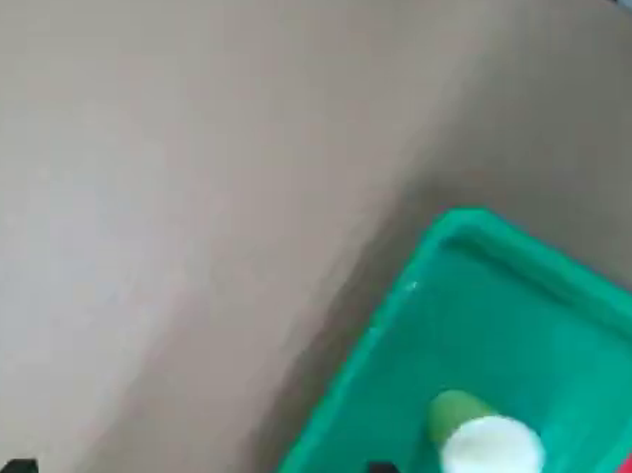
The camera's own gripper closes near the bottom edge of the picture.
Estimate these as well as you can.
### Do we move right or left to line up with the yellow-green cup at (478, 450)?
Right

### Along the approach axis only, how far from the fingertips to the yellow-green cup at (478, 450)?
0.229 metres

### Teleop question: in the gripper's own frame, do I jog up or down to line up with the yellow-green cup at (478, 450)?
Down

